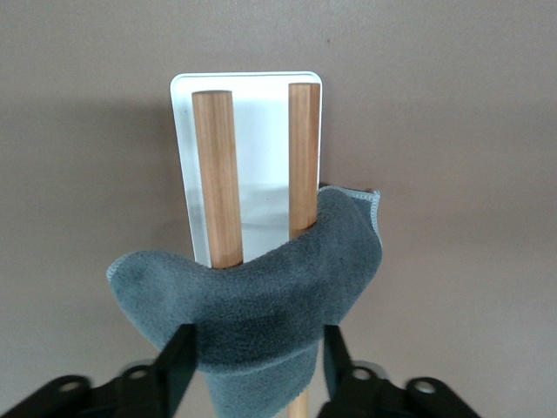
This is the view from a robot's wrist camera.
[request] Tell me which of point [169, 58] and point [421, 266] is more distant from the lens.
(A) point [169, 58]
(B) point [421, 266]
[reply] (B) point [421, 266]
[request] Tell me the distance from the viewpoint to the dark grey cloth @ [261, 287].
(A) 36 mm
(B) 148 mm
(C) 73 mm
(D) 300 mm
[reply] (B) 148 mm
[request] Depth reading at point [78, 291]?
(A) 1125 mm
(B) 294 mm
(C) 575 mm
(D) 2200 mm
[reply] (B) 294 mm
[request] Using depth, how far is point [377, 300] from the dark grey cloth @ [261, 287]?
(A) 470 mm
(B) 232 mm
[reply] (B) 232 mm
